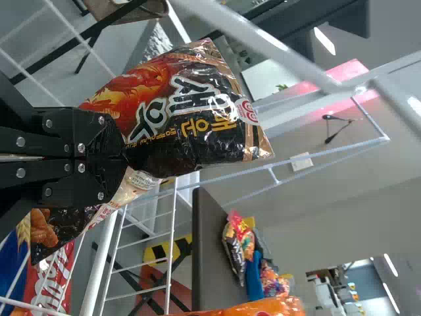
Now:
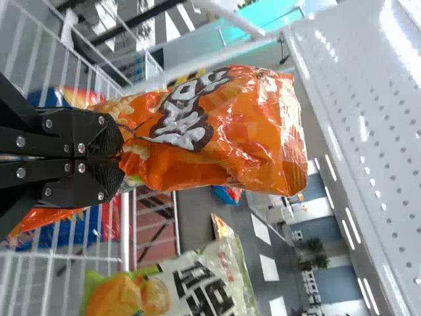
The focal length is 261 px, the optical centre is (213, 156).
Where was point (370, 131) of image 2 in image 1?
out of view
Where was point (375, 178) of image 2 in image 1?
out of view
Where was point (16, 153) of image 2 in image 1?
on the gripper
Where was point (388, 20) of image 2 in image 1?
out of view
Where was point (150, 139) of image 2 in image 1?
moved
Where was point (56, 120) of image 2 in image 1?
on the gripper
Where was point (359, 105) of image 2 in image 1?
out of view
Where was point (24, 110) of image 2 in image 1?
on the gripper
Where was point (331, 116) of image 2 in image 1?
out of view
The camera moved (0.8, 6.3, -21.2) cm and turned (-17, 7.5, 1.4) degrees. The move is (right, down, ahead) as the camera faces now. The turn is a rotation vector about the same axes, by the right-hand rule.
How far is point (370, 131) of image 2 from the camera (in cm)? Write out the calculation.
Same point in image 1: out of view, so can't triangulate
Estimated depth ≈ 33.7 cm
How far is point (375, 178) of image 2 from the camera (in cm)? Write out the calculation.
Same point in image 1: out of view, so can't triangulate
Estimated depth ≈ 31.3 cm
